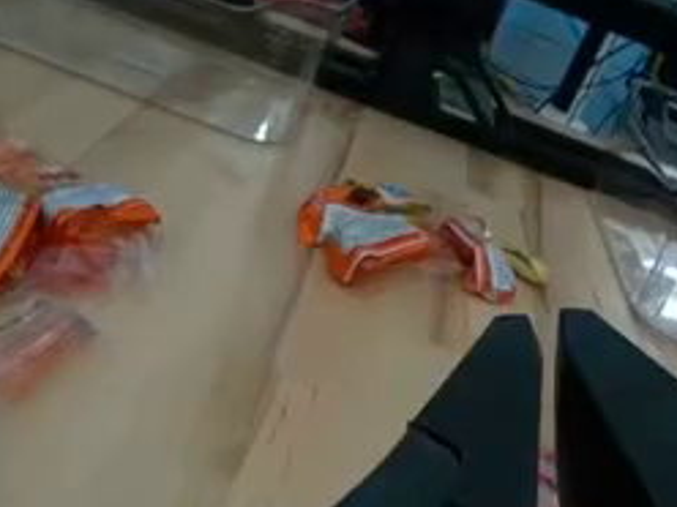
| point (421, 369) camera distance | 17.0 inches |
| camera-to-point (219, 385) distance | 14.7 inches |
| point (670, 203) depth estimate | 30.0 inches |
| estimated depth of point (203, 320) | 16.1 inches |
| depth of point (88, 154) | 20.1 inches |
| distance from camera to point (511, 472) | 2.6 inches |
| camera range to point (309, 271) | 18.9 inches |
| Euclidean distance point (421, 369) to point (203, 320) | 4.2 inches |
